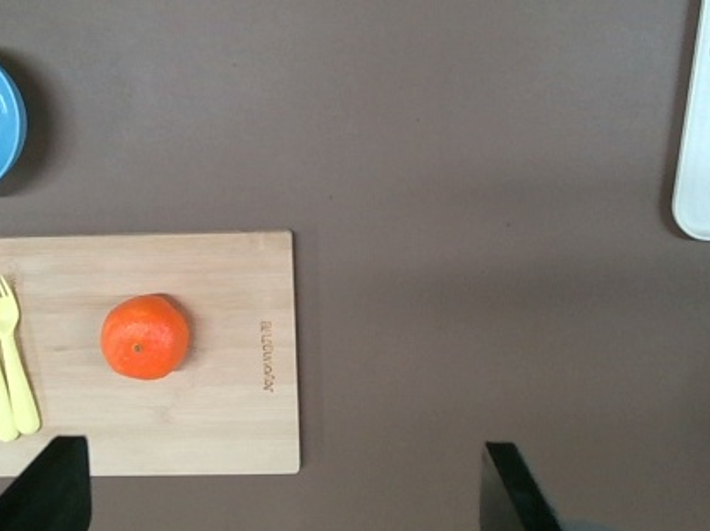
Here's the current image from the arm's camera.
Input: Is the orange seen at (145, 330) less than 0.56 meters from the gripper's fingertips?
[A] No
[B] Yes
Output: B
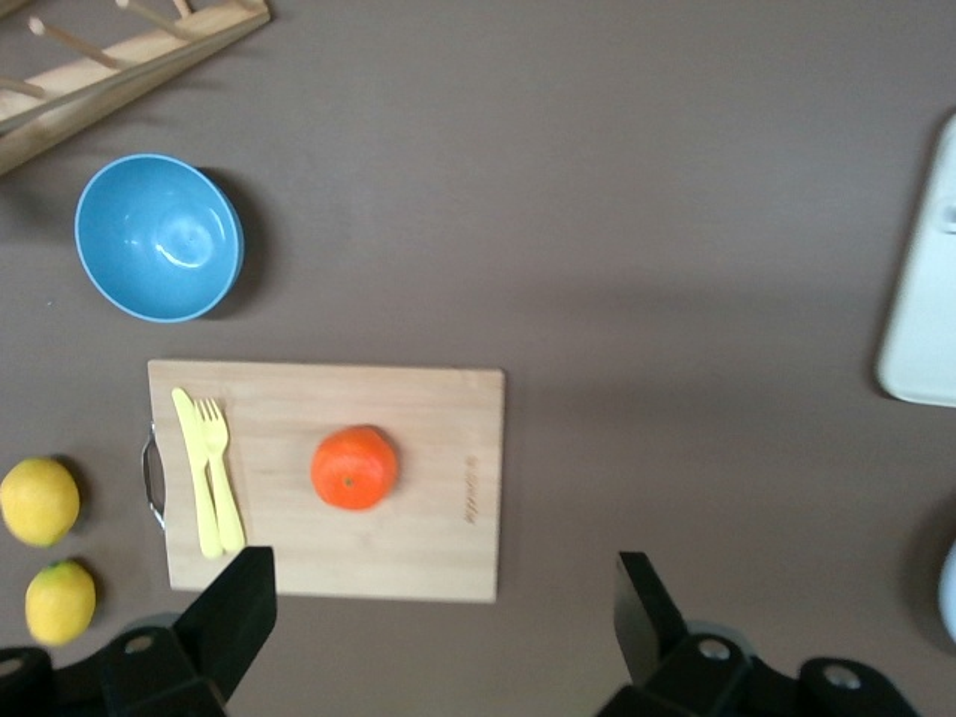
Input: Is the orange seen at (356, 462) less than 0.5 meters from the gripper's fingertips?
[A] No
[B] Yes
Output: B
